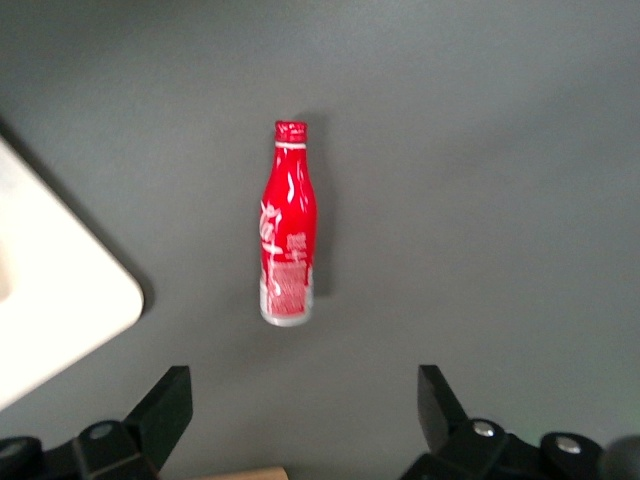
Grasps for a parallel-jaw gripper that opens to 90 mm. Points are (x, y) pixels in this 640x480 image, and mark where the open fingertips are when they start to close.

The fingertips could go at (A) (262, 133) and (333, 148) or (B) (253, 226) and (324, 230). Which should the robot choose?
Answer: B

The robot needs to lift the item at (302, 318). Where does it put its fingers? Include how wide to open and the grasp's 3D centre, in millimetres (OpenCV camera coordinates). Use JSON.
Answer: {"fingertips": [[251, 222], [327, 226]], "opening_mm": 71, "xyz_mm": [-32, -15, 362]}

